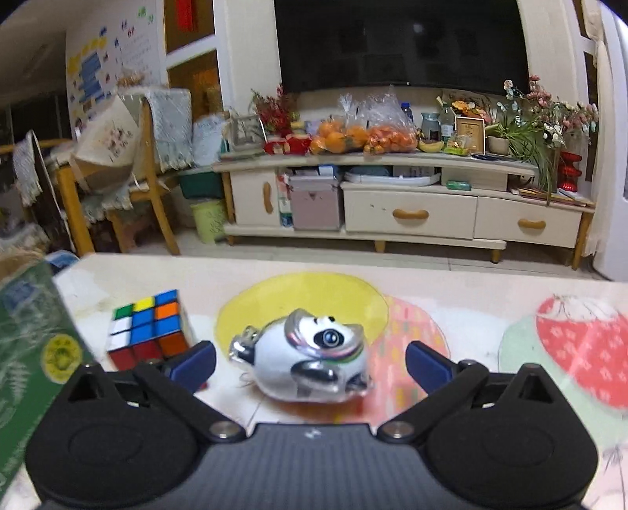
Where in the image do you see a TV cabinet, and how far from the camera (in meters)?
(393, 195), 1.027 meters

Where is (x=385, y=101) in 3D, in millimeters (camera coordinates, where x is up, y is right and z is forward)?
(676, 278, 972)

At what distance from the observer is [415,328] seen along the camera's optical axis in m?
0.195

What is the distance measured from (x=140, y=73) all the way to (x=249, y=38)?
731 millimetres

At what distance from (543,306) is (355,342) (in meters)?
0.184

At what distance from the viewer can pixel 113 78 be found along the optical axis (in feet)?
4.443

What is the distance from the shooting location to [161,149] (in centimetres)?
110.7

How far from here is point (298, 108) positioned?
1.224 m

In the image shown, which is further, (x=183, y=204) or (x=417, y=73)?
(x=183, y=204)

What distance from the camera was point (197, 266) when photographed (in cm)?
31.5

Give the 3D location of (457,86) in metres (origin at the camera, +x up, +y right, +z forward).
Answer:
(0.800, 0.611, 0.939)

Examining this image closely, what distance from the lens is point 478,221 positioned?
975 mm

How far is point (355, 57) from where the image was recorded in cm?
100.4

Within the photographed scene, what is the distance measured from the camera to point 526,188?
0.883 meters

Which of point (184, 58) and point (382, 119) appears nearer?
point (382, 119)

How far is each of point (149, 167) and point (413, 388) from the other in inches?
55.13

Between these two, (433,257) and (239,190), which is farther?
(239,190)

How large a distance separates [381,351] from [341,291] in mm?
77
